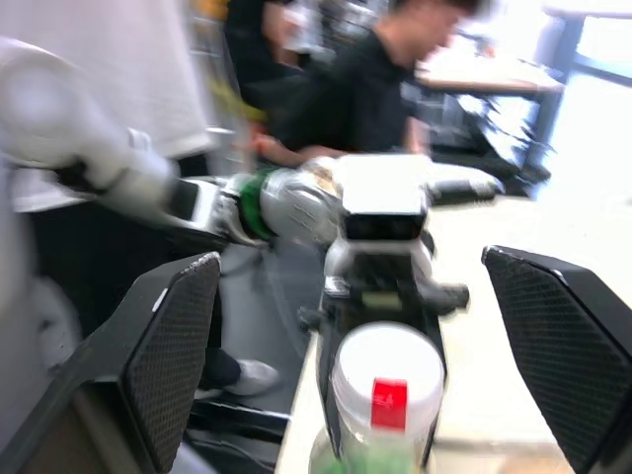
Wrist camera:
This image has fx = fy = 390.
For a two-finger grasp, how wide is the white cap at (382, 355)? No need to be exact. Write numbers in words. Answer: four centimetres
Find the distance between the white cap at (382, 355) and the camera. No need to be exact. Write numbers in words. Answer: thirteen centimetres
